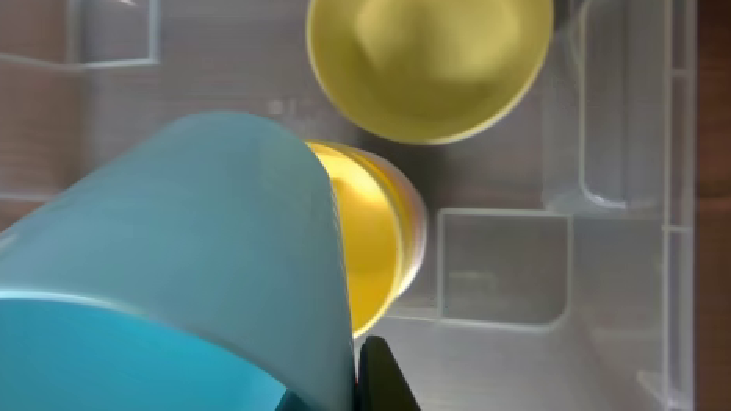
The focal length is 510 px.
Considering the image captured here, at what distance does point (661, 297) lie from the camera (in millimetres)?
289

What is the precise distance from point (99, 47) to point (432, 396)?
1.122 ft

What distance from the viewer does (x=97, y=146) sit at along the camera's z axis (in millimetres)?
372

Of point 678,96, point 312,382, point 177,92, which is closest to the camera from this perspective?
point 312,382

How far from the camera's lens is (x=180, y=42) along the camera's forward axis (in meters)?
0.352

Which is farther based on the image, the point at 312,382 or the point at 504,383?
the point at 504,383

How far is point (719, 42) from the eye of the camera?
0.279m

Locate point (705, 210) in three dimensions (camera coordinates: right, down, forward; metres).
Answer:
(0.185, 0.002, 0.283)

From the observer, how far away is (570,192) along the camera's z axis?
298 mm

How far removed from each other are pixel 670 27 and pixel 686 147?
0.068 meters

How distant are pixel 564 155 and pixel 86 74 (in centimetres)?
34.2

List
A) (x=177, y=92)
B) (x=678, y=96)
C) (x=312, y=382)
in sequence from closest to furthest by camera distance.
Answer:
(x=312, y=382) → (x=678, y=96) → (x=177, y=92)

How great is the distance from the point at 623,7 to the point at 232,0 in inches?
9.66

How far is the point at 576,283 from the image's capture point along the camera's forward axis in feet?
0.980

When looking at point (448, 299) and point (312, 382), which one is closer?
point (312, 382)

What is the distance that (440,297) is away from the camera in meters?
0.317

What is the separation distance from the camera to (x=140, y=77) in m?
0.361

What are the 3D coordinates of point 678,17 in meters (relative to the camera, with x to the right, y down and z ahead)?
(0.173, -0.104, 0.284)

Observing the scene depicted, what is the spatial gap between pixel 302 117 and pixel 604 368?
0.774ft

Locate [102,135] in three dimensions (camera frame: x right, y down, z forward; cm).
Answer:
(-19.7, -5.3, 37.0)

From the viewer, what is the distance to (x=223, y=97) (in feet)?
1.133

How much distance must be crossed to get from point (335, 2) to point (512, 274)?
0.606 ft

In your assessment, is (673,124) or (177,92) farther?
(177,92)
